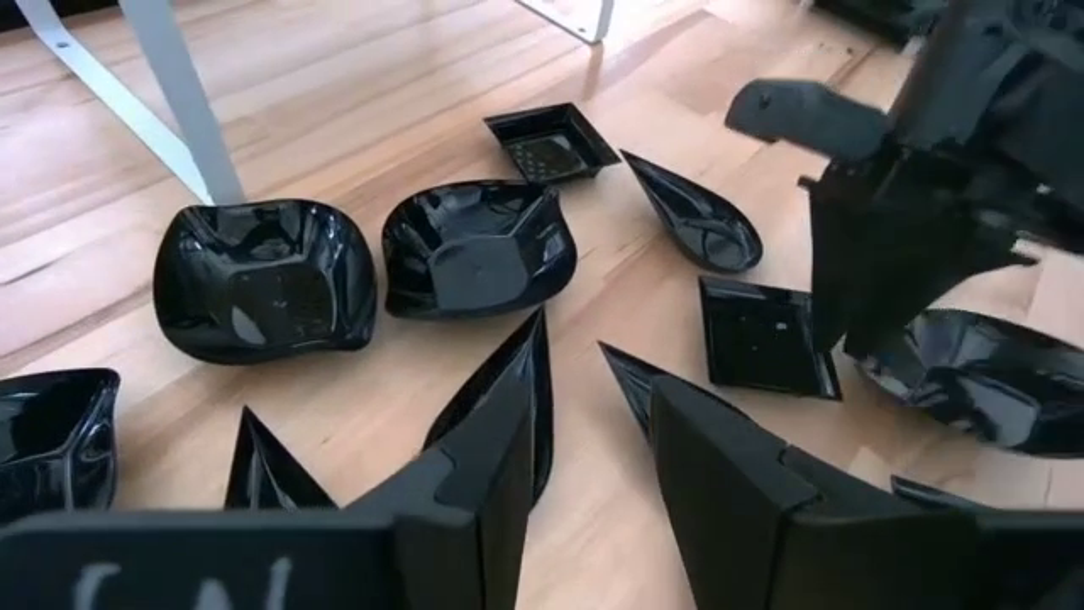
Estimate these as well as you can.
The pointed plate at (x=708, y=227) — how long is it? 3.6 inches
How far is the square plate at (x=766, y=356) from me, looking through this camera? 10.3 inches
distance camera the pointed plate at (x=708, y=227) 12.1 inches
